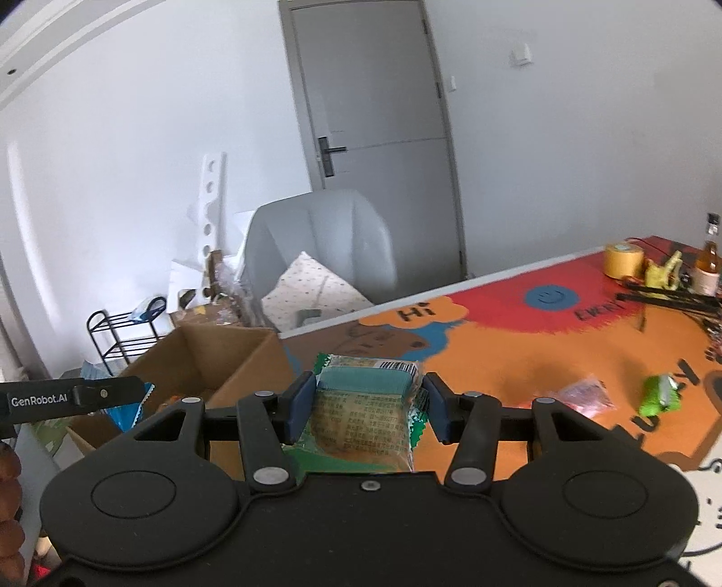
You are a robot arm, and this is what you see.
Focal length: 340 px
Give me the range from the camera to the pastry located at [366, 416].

I'd estimate 4.6 in.

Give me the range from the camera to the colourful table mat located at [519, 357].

I'd estimate 14.6 in.

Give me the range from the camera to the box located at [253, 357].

I'd estimate 11.1 in.

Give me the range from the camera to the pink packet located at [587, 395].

I'd estimate 10.0 in.

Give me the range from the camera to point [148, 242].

I'd estimate 66.1 in.

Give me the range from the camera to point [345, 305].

I'd estimate 40.5 in.

